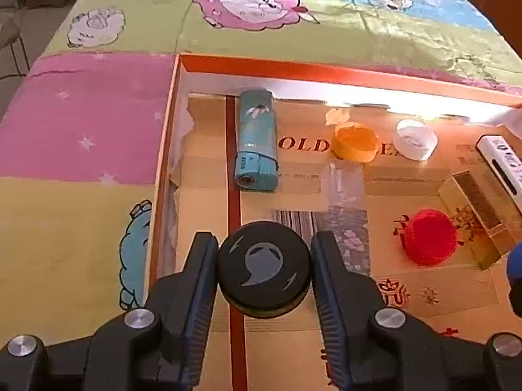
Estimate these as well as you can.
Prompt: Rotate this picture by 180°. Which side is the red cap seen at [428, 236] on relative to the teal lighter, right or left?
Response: Left

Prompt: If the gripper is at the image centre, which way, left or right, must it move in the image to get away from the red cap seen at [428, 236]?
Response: Left

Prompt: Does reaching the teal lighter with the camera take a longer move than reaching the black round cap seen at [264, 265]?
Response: Yes

